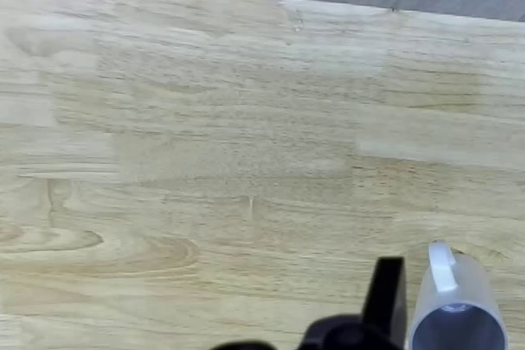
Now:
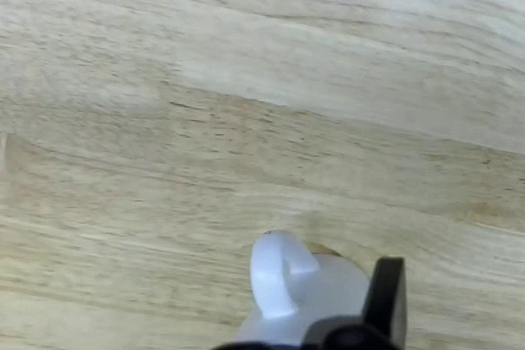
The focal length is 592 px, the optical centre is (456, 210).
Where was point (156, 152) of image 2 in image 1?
[344, 198]
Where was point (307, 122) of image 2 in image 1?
[438, 170]
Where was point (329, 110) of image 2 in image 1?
[451, 160]
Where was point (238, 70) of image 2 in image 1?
[393, 142]
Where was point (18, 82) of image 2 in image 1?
[260, 164]
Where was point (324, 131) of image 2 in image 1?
[449, 174]
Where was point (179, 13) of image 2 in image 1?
[356, 111]
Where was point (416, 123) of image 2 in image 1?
[507, 163]
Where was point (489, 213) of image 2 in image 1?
out of view
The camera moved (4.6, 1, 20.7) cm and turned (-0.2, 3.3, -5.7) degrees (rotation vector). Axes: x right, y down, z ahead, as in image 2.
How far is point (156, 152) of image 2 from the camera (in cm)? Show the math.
Same point in image 1: (344, 198)
Lens distortion: small
Corrected for the turn = (344, 198) rotated by (0.2, -3.3, 5.7) degrees = (310, 183)
Disparity in x = 310 - 156 = 154 px
Pixels from centre = 310 - 456 = -146 px
Depth = (focal length * move right - pixels from centre * move ahead) / disparity = (592 * 4.6 - (-146) * 20.7) / 154 = (2723.2 - (-3022.2)) / 154 = 5745.4 / 154 = 37.3 cm
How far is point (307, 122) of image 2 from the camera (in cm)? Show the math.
Same point in image 1: (438, 170)
Lens distortion: small
Corrected for the turn = (438, 170) rotated by (0.2, -3.3, 5.7) degrees = (408, 164)
Disparity in x = 408 - 307 = 101 px
Pixels from centre = 408 - 456 = -48 px
Depth = (focal length * move right - pixels from centre * move ahead) / disparity = (592 * 4.6 - (-48) * 20.7) / 101 = (2723.2 - (-993.6)) / 101 = 3716.8 / 101 = 36.8 cm
